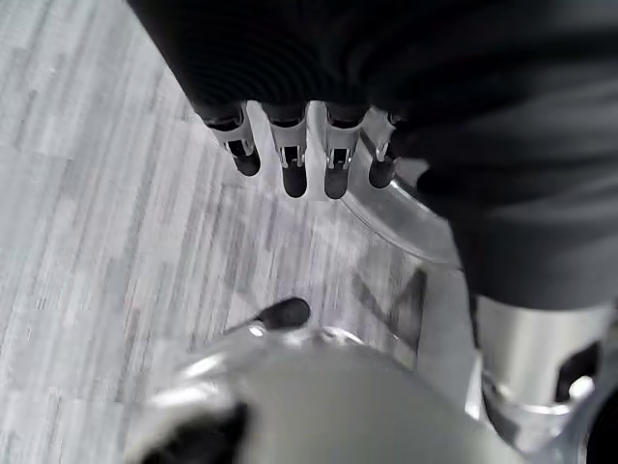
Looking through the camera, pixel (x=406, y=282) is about sixty-four centimetres away.
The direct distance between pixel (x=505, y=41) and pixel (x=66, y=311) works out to seventy-three centimetres.
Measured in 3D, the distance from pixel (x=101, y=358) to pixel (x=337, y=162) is sixty-two centimetres.
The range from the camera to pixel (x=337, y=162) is sixteen centimetres.
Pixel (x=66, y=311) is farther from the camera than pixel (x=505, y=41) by fifty-two centimetres.
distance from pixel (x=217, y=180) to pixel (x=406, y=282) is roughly forty-five centimetres
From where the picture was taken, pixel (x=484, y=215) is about six centimetres away.
